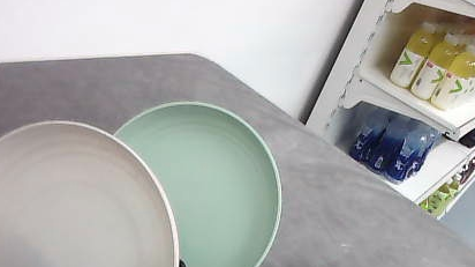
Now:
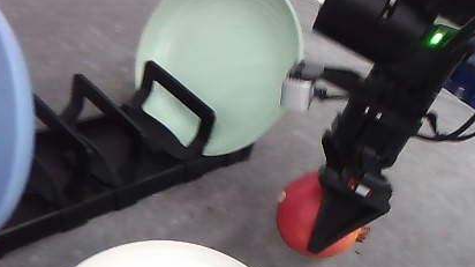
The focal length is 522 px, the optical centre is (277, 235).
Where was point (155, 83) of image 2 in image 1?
hidden
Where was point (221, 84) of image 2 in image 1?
[184, 222]
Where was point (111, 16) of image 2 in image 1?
hidden
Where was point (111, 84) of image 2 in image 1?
hidden
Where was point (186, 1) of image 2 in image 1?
[140, 131]
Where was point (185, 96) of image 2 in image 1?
hidden
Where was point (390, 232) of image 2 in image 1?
out of view
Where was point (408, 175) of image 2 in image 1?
out of view
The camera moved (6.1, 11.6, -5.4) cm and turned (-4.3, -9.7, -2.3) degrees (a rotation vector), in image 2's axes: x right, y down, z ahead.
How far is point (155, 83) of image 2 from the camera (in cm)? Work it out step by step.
Same point in image 1: hidden, so can't triangulate
Depth by eye ≈ 58.9 cm
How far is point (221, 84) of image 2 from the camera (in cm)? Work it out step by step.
Same point in image 1: (184, 222)
Lens distortion: small
Without the rotation = (184, 222) rotated by (4.3, 9.7, 2.3) degrees = (274, 181)
Disparity in y = 181 - 84 = 97 px
Pixels from centre = 181 - 235 = -54 px
Depth = (focal length * move down - pixels from centre * move ahead) / disparity = (522 * 11.6 - (-54) * (-5.4)) / 97 = (6055.2 - 291.6) / 97 = 5763.6 / 97 = 59.4 cm
